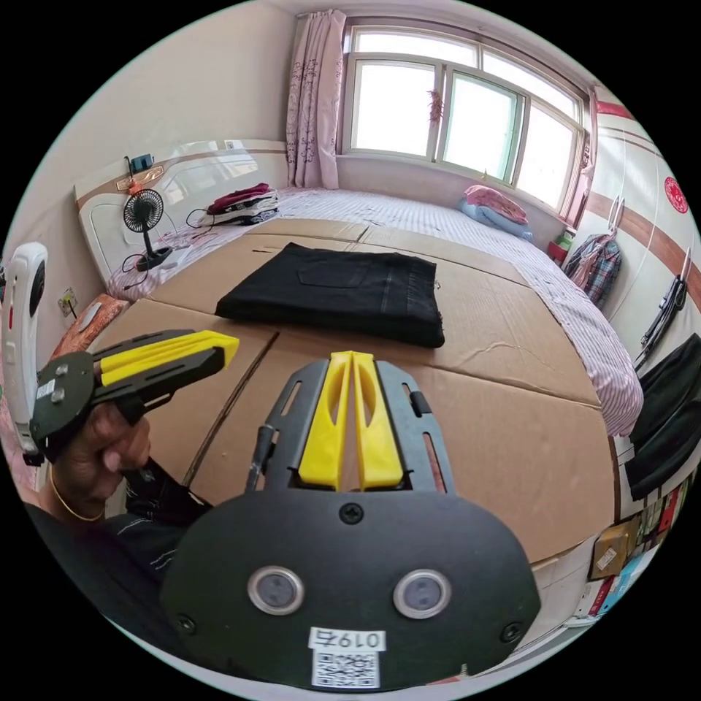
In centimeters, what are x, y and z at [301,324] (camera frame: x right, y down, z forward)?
(-8.7, -5.1, 34.1)

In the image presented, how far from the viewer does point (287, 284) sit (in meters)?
0.36

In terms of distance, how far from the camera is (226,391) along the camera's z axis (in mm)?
250

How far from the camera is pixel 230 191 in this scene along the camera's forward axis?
1.07 meters

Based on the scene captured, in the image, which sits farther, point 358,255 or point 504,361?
point 358,255

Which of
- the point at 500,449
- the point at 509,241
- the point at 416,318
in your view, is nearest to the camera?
the point at 500,449

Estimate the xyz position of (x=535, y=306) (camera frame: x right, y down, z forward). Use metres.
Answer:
(0.541, -0.142, 0.458)

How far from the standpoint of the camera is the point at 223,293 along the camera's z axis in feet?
1.29

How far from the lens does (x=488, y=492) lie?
171mm

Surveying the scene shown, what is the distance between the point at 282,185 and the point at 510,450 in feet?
8.09

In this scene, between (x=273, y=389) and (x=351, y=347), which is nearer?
(x=273, y=389)

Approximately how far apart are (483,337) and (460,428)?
0.657 feet

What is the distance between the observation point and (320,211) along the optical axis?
1025mm

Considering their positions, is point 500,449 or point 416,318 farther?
point 416,318

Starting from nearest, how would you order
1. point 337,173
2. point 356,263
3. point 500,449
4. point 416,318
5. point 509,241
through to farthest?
point 500,449 → point 416,318 → point 356,263 → point 509,241 → point 337,173

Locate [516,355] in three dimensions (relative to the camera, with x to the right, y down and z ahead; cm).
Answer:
(30.5, 0.1, 31.3)

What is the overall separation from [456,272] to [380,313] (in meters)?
0.39

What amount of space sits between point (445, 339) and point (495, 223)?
1.75 meters

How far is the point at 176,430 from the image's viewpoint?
0.662 feet

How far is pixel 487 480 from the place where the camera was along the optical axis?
18.1 centimetres

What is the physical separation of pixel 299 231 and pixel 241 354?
611 millimetres

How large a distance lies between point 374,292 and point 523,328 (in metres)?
0.36

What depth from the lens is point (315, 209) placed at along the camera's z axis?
105.9 centimetres
